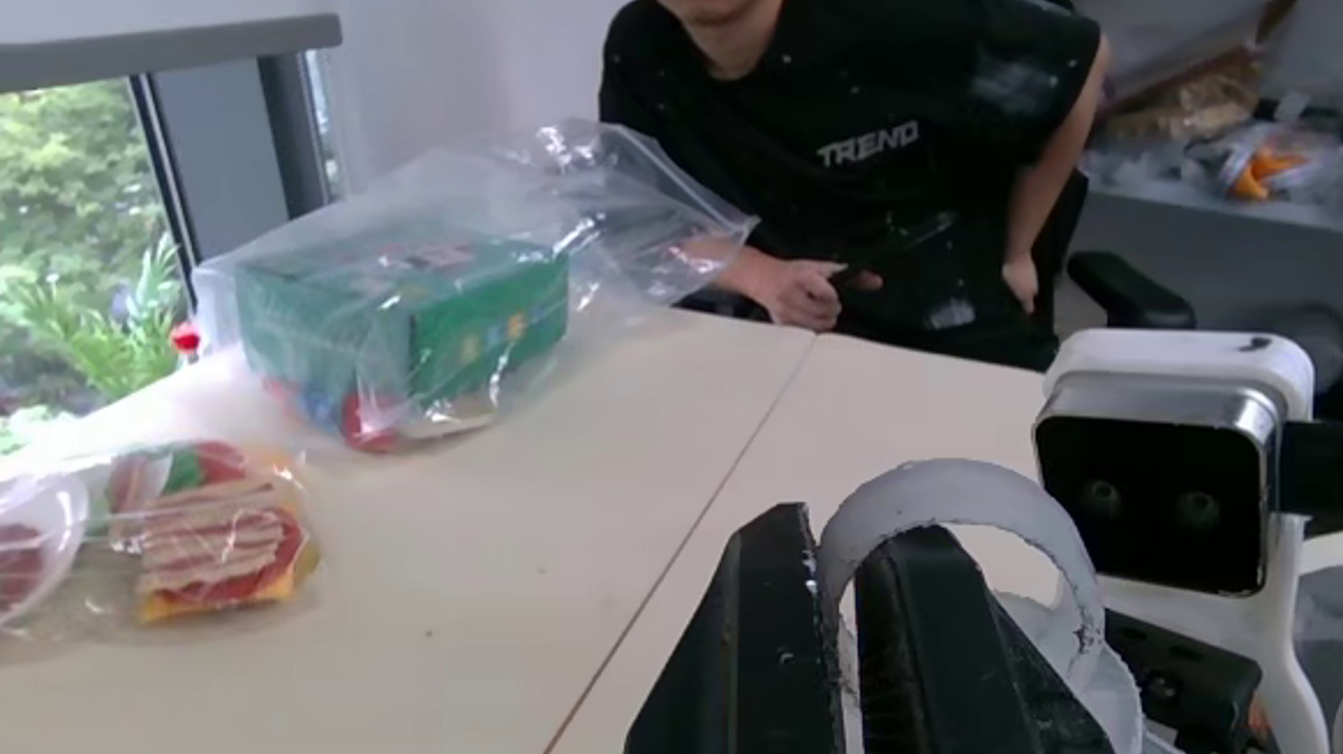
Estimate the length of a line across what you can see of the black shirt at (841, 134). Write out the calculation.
True span: about 46.6 cm
Opposite edges: (603, 74), (1015, 179)
Span in pixels = sqrt((1015 - 603)^2 + (179 - 74)^2) = 425 px
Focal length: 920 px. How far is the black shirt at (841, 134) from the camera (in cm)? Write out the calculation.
Depth = focal length * true span / span in pixels = 920 * 46.6 / 425 = 100.9 cm
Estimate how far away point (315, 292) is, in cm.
53.1
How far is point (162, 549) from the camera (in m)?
0.41
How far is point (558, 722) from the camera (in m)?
0.37
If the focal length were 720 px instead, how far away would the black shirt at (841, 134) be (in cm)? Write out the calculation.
Depth = focal length * true span / span in pixels = 720 * 46.6 / 425 = 78.9 cm
